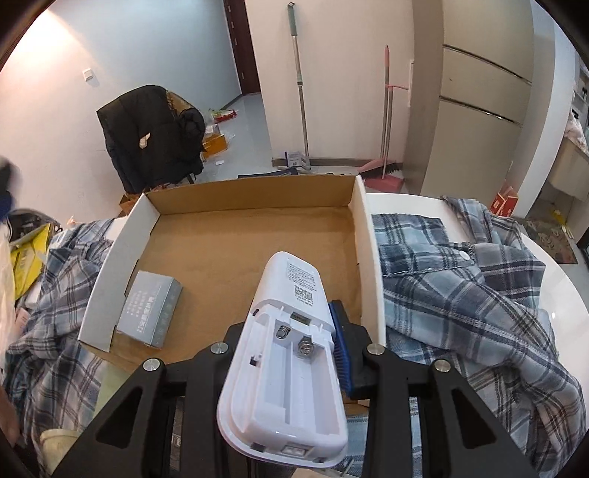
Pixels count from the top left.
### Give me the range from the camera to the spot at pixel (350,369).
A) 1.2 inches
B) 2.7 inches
B

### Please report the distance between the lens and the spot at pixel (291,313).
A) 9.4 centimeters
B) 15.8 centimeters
A

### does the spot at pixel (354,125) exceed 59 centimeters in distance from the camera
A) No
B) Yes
B

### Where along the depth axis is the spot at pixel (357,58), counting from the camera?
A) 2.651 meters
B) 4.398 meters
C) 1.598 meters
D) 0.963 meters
D

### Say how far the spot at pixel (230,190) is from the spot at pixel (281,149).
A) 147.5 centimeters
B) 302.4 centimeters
A

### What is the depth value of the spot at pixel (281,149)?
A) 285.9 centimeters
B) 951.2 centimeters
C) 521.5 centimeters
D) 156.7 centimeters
D

